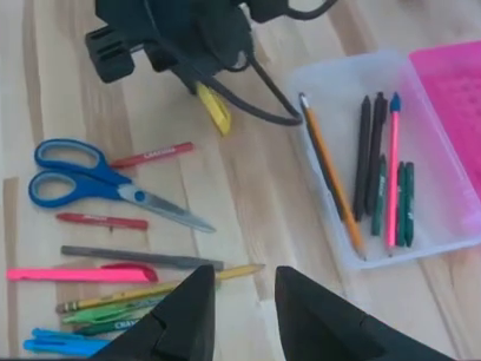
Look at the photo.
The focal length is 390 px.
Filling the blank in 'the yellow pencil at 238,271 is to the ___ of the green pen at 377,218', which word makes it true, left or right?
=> Left.
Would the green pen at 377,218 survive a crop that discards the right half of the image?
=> No.
